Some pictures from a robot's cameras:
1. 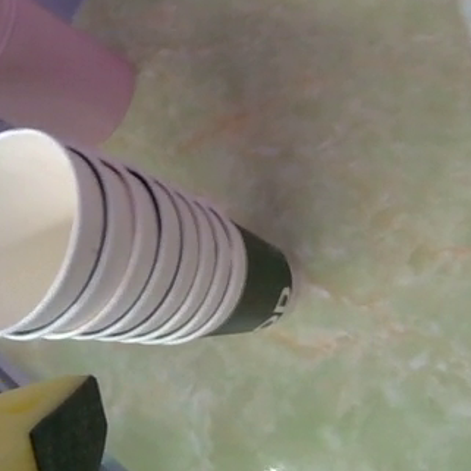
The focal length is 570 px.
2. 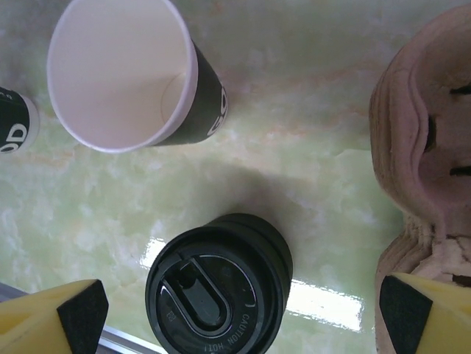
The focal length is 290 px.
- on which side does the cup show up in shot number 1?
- Left.
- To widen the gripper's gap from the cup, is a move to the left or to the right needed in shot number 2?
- Right.
